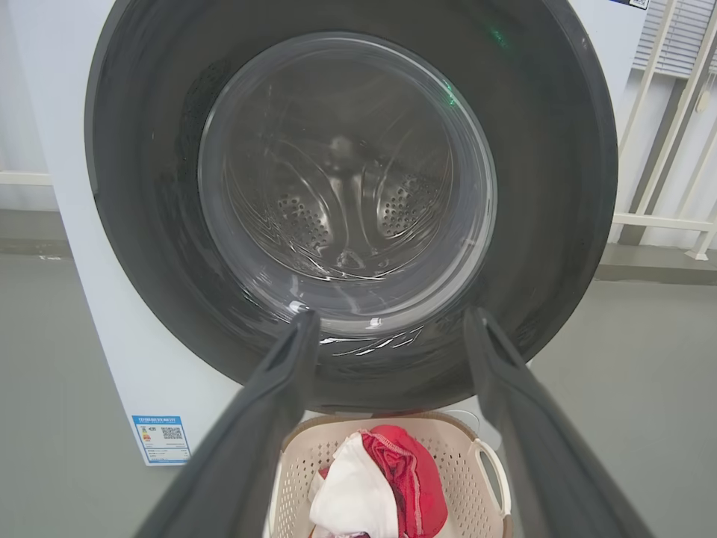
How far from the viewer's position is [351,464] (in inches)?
18.95

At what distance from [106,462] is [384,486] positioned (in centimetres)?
44.7

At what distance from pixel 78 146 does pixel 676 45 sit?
1.566 m

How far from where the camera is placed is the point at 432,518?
460 millimetres

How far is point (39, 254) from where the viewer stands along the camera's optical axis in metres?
1.089

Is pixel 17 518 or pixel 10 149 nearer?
pixel 17 518

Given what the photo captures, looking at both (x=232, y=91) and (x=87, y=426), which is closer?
(x=232, y=91)

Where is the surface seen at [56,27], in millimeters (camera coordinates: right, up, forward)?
(-250, 200, 314)

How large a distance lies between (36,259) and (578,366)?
5.115 ft

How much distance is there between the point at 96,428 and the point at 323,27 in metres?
0.705

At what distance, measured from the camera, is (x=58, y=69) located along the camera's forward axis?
1.072 feet

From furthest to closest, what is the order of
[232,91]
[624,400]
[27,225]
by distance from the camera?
[27,225] > [624,400] > [232,91]

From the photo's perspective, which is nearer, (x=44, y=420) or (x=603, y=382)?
(x=44, y=420)

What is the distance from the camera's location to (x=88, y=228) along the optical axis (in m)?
0.391

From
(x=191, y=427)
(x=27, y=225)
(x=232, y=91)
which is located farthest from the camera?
(x=27, y=225)

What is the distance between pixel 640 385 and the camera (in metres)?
0.894

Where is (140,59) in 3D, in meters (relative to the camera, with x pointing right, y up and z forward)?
(-0.163, 0.158, 0.287)

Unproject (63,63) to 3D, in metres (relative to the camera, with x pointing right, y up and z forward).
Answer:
(-0.251, 0.176, 0.325)

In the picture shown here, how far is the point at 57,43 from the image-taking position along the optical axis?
31.9 centimetres

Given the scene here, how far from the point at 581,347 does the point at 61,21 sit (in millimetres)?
1238

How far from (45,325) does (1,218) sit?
58.5cm

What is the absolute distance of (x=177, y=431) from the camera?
0.529 meters

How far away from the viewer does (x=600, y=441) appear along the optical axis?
0.708 m
